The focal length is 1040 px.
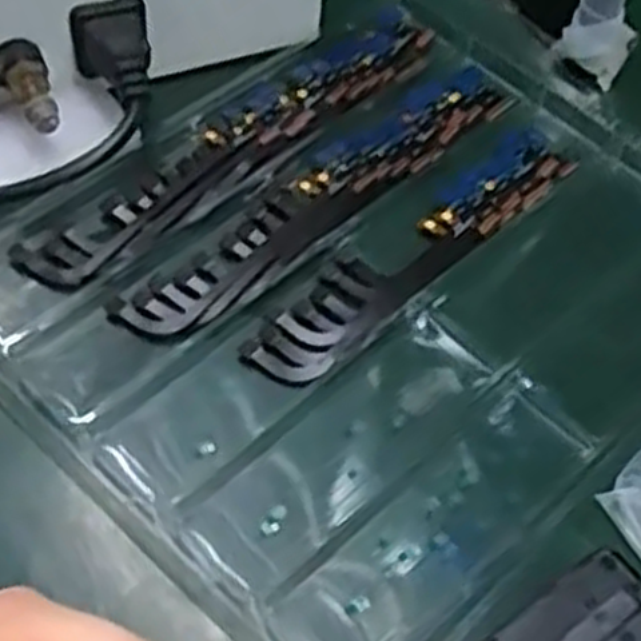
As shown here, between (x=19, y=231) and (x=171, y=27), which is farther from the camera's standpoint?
(x=171, y=27)

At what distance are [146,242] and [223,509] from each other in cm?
11.3

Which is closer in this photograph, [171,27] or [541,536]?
[541,536]

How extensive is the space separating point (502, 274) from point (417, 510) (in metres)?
0.104

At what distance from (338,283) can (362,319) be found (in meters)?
0.021

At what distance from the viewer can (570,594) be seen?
0.302 m

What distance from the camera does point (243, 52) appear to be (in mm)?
459

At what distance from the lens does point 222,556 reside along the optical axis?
0.328 m

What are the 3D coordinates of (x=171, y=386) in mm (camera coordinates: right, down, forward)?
(-51, 23, 361)

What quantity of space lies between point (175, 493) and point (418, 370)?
9.6cm

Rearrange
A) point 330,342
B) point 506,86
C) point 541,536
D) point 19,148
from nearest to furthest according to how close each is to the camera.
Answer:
1. point 541,536
2. point 330,342
3. point 19,148
4. point 506,86

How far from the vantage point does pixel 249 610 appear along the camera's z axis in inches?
12.46

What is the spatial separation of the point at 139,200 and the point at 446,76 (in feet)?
0.493

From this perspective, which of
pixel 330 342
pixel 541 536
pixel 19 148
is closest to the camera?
pixel 541 536

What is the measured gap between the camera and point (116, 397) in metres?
0.358

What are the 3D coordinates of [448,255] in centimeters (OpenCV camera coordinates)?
(4.9, -2.5, 40.1)

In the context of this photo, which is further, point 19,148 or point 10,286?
point 19,148

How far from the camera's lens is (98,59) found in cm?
42.1

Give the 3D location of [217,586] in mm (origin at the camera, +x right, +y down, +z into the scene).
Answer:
(-32, 83, 321)

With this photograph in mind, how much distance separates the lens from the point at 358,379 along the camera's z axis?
365 millimetres

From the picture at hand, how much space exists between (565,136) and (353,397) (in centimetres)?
16.5

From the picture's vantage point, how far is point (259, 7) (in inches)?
17.55

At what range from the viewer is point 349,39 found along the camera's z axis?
0.474 m
